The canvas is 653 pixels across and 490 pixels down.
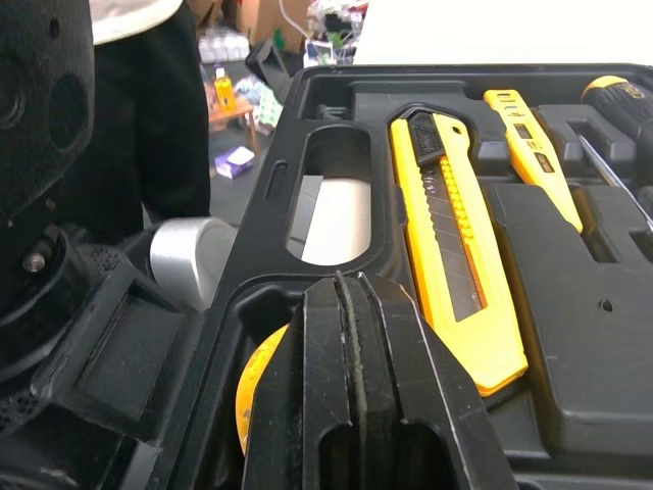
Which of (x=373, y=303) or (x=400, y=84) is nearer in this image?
(x=373, y=303)

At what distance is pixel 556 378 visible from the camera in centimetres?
8.9

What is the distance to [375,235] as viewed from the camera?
0.411ft

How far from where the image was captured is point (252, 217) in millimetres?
130

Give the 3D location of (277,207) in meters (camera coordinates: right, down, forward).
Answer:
(-0.017, -0.012, 0.135)

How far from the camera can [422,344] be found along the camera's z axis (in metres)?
0.067

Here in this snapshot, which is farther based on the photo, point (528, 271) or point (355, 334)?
point (528, 271)

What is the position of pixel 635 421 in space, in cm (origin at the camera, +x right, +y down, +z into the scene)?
(6.4, 3.7, 8.3)

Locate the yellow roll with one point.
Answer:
[246, 391]

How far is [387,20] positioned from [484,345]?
0.338m

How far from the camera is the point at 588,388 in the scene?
3.41 inches

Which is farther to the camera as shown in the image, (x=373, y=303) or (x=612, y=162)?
(x=612, y=162)

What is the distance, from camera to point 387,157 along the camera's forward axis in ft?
0.521

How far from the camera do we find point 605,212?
0.432 feet

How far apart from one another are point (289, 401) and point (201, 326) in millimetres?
48

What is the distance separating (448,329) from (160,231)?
29.9 centimetres

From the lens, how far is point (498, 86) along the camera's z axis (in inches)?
9.02
